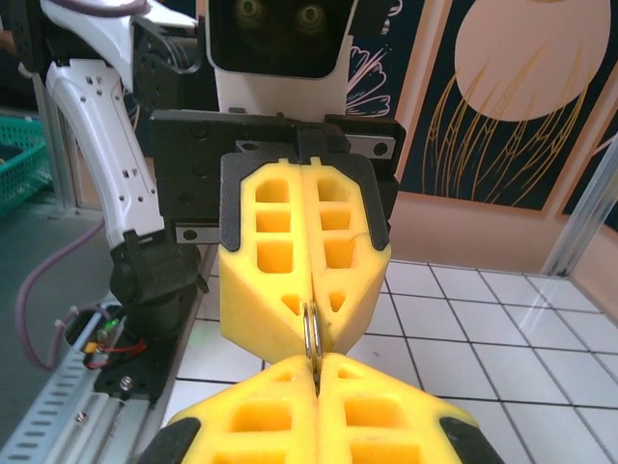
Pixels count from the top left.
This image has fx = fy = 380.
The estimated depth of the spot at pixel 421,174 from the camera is 73.0 cm.
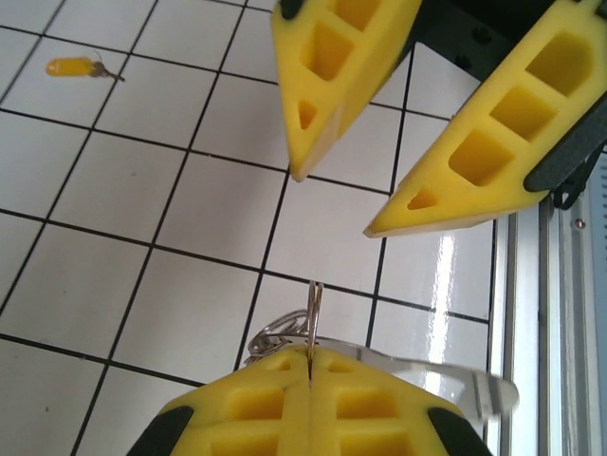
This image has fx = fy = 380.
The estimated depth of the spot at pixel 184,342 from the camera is 30.3 cm.
